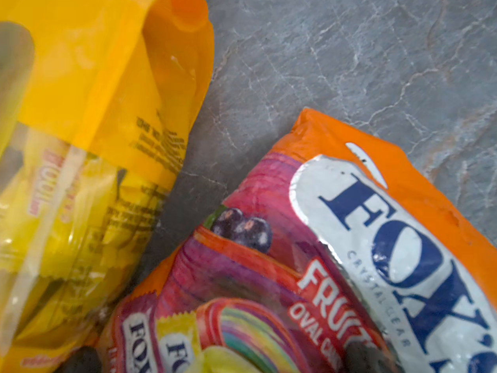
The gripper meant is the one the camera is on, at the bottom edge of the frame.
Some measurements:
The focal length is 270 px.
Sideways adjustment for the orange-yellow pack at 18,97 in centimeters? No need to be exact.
left 5 cm
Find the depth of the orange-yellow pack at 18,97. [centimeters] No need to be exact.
7 cm
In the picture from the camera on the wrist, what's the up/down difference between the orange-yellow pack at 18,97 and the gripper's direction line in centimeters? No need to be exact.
up 8 cm
